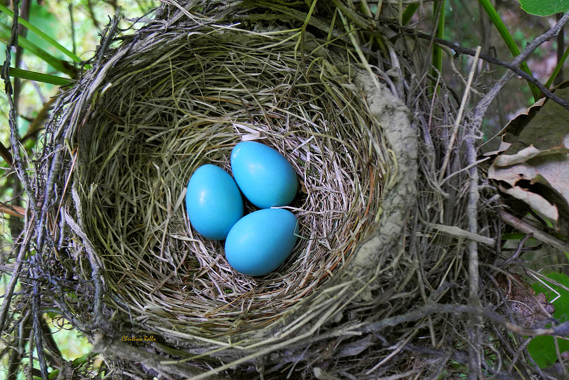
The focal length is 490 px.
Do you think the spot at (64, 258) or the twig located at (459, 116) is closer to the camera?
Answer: twig located at (459, 116)
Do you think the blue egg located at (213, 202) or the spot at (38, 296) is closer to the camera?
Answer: spot at (38, 296)
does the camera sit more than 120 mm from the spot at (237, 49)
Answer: Yep.
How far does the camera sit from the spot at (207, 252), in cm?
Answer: 19.5
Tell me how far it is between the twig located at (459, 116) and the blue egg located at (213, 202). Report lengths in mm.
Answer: 93
